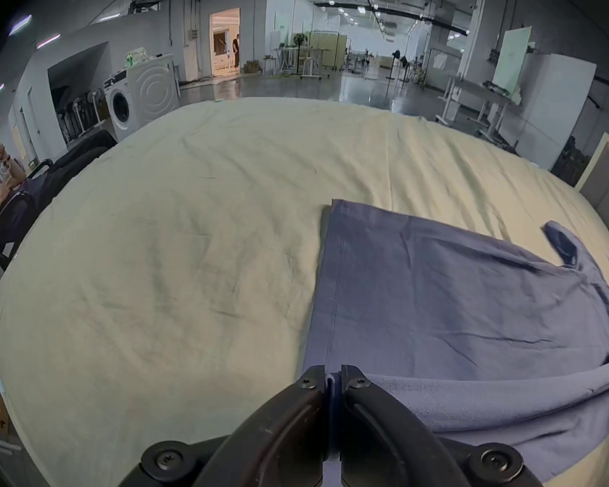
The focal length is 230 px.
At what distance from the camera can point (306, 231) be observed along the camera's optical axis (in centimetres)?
26.1

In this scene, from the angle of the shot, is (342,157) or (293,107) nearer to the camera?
(342,157)

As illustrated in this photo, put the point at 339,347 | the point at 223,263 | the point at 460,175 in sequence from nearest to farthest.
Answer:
the point at 339,347, the point at 223,263, the point at 460,175

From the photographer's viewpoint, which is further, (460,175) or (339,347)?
(460,175)

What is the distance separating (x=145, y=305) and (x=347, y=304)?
208mm

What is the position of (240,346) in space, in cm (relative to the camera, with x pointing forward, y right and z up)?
(17.3, -5.5, -8.5)

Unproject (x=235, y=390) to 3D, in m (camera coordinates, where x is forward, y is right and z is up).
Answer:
(0.149, -0.058, -0.113)

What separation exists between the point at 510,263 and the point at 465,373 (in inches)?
7.18

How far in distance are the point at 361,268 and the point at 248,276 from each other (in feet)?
0.373

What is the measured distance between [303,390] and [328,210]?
23.6 cm

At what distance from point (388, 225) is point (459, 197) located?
0.183 m

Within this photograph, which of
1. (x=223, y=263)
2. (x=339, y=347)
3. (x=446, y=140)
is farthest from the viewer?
(x=446, y=140)

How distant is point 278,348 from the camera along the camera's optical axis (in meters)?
0.172

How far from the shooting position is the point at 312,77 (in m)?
4.163

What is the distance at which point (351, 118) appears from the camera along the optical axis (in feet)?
1.912

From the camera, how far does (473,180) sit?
14.99 inches

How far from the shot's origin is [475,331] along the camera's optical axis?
0.168 meters

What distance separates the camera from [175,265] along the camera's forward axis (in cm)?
23.2

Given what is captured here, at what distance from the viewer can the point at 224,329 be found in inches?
7.23

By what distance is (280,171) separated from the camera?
0.355m

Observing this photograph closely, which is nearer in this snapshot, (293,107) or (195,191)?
(195,191)

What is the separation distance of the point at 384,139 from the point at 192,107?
828 millimetres

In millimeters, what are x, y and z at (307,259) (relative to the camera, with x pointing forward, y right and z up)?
(234, 3, -16)
